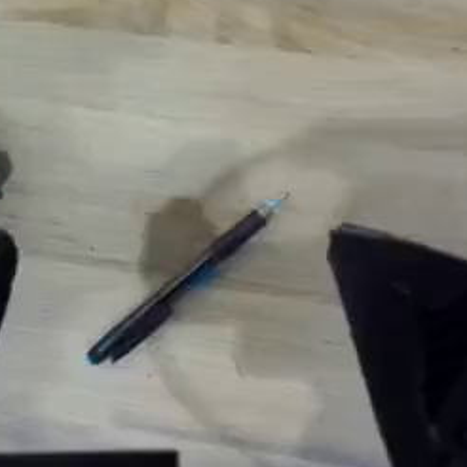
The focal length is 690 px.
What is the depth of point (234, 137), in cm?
39.3
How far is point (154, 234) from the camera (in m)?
0.40
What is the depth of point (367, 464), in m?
0.39
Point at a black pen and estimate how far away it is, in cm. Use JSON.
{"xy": [185, 281], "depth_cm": 39.1}
